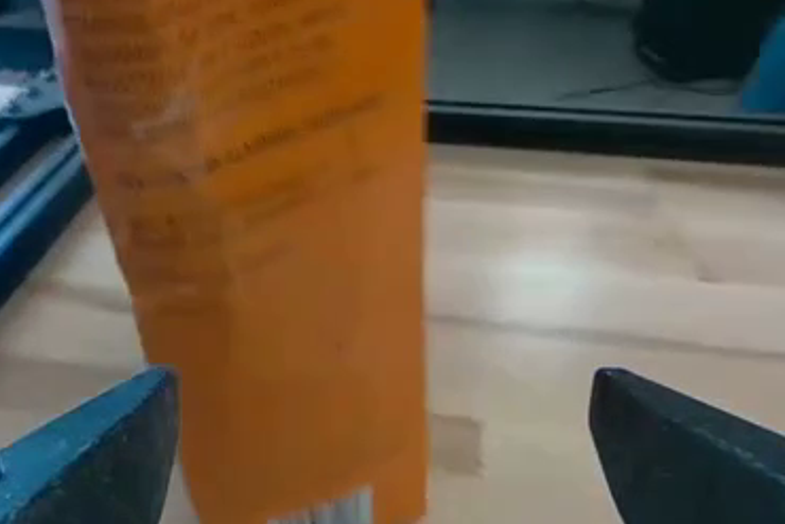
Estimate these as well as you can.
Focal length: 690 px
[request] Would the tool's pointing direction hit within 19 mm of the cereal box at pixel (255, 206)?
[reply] no
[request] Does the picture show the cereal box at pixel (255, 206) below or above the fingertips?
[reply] above
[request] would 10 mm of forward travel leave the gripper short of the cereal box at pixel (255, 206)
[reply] yes
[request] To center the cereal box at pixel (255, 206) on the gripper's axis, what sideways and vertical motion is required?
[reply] left 23 mm and up 24 mm
